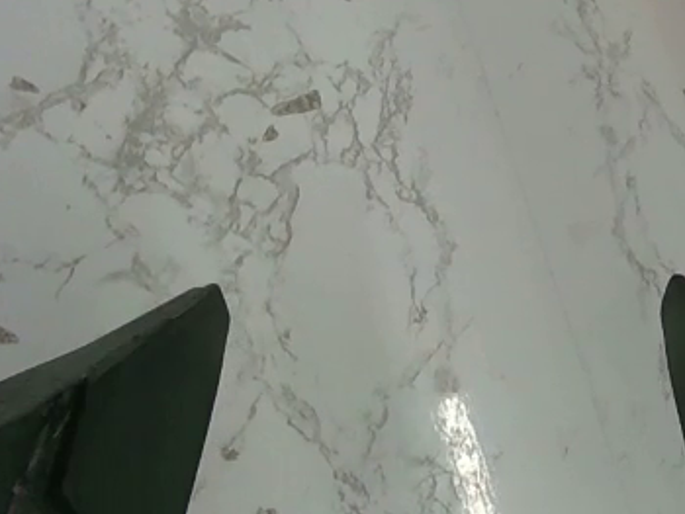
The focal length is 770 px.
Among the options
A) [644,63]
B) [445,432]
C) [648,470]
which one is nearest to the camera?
[445,432]

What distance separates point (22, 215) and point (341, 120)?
0.446ft

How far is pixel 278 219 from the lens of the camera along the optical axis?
31.2 cm

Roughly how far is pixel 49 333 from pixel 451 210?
17.6 centimetres

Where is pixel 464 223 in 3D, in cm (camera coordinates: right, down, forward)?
(5.7, -1.6, 35.4)

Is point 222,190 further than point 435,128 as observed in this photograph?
No

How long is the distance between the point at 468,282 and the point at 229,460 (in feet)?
0.430

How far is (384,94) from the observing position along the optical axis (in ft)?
1.174

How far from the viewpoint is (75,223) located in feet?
0.908

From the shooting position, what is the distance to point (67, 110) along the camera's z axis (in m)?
0.289

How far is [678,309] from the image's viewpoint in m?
0.136

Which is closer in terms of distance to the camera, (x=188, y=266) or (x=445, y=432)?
(x=188, y=266)

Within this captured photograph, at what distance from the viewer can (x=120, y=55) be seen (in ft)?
1.001

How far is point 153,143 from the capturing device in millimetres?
299

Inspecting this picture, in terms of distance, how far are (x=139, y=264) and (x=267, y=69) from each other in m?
0.105

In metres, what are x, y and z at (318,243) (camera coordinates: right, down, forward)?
(-0.009, -0.006, 0.316)

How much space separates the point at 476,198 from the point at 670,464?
161 mm

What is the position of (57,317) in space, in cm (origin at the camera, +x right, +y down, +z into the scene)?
(-9.1, 1.9, 26.5)

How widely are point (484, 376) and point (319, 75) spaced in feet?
0.499

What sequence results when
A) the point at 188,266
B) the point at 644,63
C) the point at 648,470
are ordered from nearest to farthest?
the point at 188,266, the point at 648,470, the point at 644,63

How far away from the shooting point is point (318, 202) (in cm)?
32.3

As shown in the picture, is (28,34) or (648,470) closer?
(28,34)

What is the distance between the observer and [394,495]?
0.968 feet
